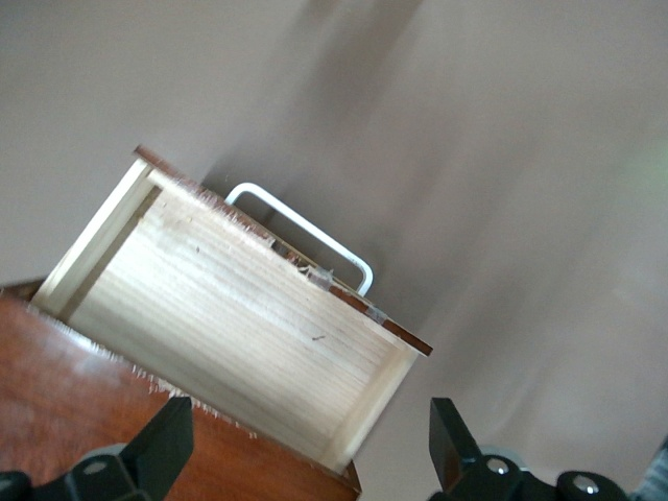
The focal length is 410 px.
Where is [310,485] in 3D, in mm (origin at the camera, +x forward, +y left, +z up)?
(353, 23, -203)

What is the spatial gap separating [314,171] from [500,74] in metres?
0.30

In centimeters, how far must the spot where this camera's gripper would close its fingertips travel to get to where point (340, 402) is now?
30.2

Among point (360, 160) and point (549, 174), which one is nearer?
point (360, 160)

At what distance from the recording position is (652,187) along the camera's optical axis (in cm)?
62.4

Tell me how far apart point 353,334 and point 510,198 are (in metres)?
0.32

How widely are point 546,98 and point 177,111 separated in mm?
520

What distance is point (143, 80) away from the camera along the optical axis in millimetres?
511

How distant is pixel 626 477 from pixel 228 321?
2.229ft

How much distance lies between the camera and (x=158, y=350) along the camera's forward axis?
41.1 cm

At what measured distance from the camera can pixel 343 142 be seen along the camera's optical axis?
55.0 centimetres

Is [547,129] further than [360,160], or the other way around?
[547,129]

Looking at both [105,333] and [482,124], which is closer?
[105,333]

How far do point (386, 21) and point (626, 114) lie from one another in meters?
0.39

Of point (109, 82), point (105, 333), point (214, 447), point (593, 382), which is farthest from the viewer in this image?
point (593, 382)

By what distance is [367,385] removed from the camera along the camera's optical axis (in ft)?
1.47

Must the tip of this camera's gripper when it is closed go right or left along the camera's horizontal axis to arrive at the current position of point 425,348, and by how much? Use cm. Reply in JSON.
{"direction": "right", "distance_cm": 9.5}

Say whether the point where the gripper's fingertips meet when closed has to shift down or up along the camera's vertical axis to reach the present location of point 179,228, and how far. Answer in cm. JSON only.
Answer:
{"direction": "up", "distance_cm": 9.0}

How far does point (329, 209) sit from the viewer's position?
1.812ft

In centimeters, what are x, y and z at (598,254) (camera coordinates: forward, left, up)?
(61.7, -40.2, 0.1)

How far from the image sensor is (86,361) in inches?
12.59

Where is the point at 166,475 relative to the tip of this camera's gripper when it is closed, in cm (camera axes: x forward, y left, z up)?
(-3.5, 4.5, -0.9)

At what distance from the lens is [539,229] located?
1.968 ft

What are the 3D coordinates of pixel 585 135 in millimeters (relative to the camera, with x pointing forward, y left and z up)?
(603, -372, 180)

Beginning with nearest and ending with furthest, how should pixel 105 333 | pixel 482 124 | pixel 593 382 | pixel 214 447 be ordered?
pixel 214 447
pixel 105 333
pixel 482 124
pixel 593 382

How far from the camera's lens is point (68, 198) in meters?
0.51

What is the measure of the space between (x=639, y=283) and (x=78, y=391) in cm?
75.1
